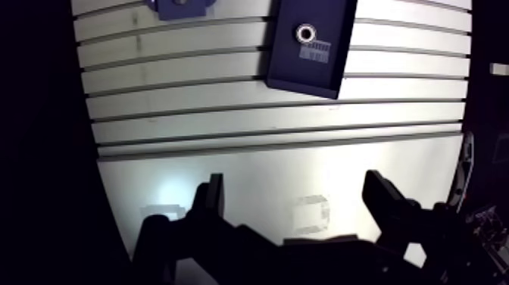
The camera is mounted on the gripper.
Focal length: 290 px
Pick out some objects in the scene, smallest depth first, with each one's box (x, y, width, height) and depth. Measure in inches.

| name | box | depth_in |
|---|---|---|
| metal ring | [296, 23, 21, 21] | 17.7 |
| blue plastic part | [266, 0, 91, 99] | 18.7 |

